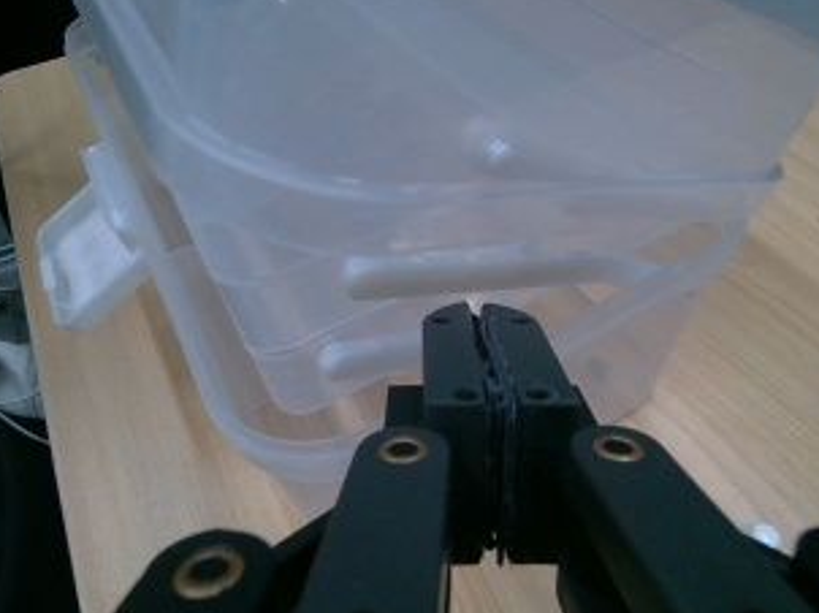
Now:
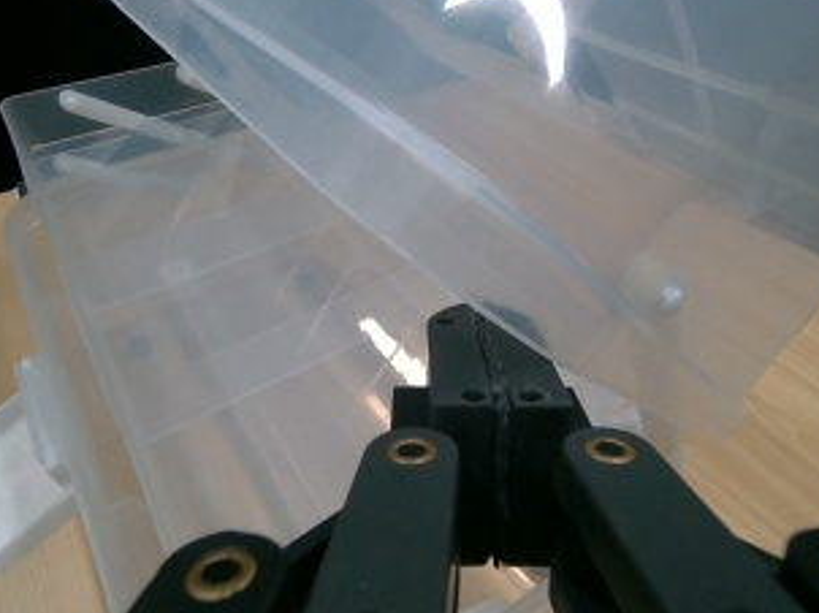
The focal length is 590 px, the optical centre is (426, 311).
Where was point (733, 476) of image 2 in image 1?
[801, 295]
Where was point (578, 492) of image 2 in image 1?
on the gripper
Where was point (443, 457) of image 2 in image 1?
on the gripper
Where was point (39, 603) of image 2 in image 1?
[121, 388]
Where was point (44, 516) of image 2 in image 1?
[117, 279]
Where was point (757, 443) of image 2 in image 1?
out of view
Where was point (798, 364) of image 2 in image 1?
out of view
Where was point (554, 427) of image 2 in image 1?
on the gripper
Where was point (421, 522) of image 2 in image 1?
on the gripper
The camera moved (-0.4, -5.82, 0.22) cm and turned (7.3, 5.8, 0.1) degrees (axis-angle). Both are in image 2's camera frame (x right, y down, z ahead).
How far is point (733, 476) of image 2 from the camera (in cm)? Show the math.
Same point in image 1: (801, 295)
Lens distortion: small
With the camera's turn undone = (801, 295) rotated by (-7.3, -5.8, -0.1) degrees = (723, 369)
Parallax in y = 369 - 476 = -107 px
Pixels from centre = 369 - 311 = 58 px
Depth = (focal length × move down - pixels from centre × move ahead) / parallax = (590 × (-5.82) - 58 × 0.22) / (-107) = (-3433.8 - 12.76) / (-107) = -3446.56 / (-107) = 32.2 cm
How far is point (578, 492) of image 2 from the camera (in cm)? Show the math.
Same point in image 1: it moves with the camera, so can't triangulate
Depth by eye ≈ 6.6 cm
